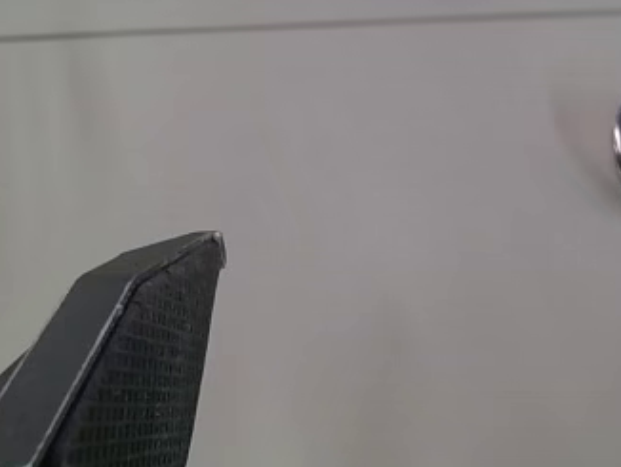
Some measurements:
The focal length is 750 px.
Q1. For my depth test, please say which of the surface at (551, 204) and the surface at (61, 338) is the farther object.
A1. The surface at (551, 204)

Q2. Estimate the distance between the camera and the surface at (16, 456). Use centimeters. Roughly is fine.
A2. Roughly 6 cm

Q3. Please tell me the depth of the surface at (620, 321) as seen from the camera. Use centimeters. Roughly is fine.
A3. Roughly 19 cm

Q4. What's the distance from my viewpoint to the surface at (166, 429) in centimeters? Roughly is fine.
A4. Roughly 8 cm

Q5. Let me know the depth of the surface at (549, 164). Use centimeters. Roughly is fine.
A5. Roughly 22 cm

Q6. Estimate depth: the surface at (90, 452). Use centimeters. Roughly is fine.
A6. Roughly 7 cm

